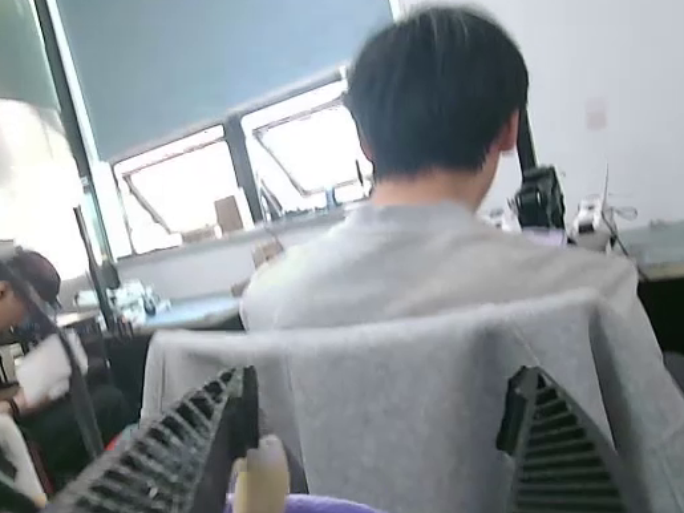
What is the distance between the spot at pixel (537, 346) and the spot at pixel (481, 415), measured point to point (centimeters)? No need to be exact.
Straight line: 7 centimeters.

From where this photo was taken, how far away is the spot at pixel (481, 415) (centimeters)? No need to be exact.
Looks like 47 centimeters.

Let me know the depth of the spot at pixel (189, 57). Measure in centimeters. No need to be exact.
272 centimeters or so.

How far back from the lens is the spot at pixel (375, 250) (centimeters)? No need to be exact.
60 centimeters.

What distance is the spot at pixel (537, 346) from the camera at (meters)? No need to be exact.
The spot at pixel (537, 346) sits about 0.45 meters away.

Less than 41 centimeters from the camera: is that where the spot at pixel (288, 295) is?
no

